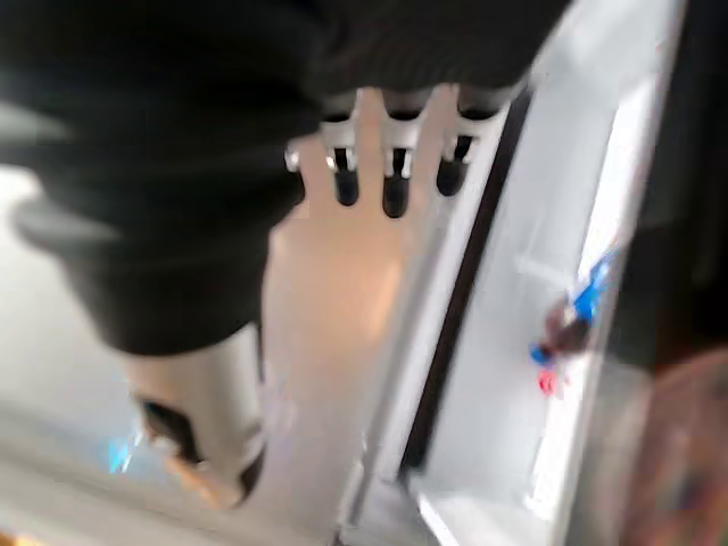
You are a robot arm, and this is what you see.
Let me know the depth of point [238, 226]. Round it.
Answer:
0.08 meters.
Which is closer to the camera if you compare point [140, 402] and point [31, 221]?
Answer:
Point [31, 221].
Is it the case that point [388, 22] lies farther from the camera than point [92, 271]? Reply YES or NO.
Answer:
NO.
